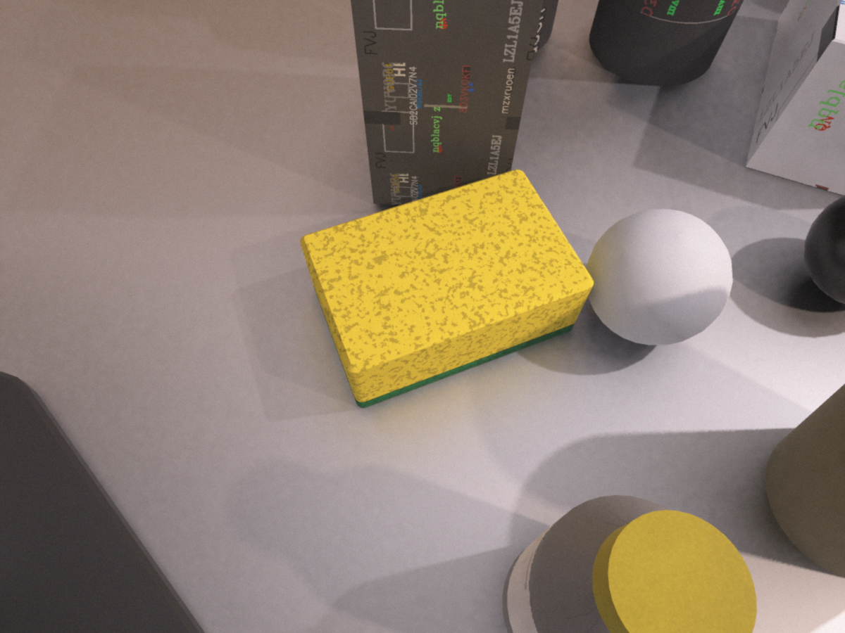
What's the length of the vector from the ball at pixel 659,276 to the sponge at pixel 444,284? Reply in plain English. The distance of the ball at pixel 659,276 from the sponge at pixel 444,284 is about 3.2 inches.
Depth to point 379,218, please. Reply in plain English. The picture puts point 379,218 at a depth of 9.6 inches.
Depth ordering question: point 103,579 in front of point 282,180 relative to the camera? yes
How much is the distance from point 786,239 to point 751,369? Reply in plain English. The real-world distance between point 786,239 and point 751,369 is approximately 3.1 inches.
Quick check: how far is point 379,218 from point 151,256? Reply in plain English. A straight line from point 379,218 to point 151,256 would be 4.8 inches long.
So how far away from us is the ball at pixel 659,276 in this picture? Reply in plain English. Along the camera's viewing axis, the ball at pixel 659,276 is 8.5 inches out.
